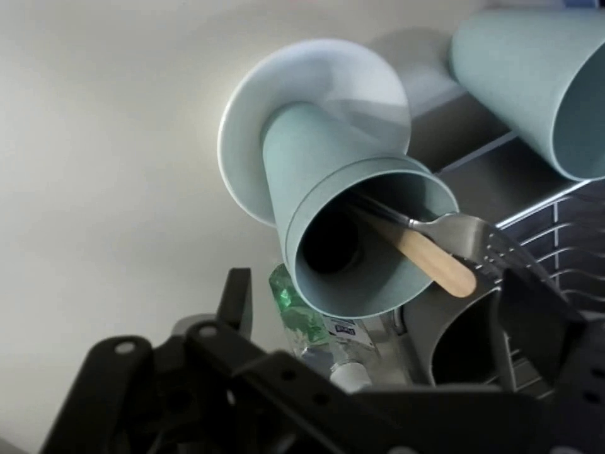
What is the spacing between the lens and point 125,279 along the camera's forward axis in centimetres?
36.9

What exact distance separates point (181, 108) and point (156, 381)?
23.5 cm

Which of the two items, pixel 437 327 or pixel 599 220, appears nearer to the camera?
pixel 437 327

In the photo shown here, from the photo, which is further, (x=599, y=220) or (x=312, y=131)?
(x=599, y=220)

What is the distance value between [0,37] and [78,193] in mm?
105

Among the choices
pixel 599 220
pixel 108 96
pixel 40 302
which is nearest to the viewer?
pixel 108 96

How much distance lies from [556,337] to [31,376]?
0.418m

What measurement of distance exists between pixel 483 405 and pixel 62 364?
1.319ft

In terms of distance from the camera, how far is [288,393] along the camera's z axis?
86mm

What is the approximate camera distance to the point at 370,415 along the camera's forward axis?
0.078 meters

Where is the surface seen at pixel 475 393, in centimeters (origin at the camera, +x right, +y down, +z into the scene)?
(3.6, 3.4, 9.6)

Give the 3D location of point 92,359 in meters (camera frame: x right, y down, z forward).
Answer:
(-0.047, 0.030, 0.102)

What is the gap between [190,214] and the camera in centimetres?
35.3

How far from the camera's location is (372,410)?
79 mm

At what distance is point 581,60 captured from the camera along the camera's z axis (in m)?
0.221

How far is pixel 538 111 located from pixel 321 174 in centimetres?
12.1

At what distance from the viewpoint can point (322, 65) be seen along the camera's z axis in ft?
0.988

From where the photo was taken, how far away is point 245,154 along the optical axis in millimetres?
320

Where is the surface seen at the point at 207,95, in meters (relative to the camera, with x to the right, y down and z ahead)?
(-0.064, -0.088, 0.307)

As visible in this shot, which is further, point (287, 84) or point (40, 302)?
point (40, 302)

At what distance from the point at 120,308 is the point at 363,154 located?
0.268 m

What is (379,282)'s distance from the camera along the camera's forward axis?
250 mm

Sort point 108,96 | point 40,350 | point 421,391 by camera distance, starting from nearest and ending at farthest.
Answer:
point 421,391 → point 108,96 → point 40,350
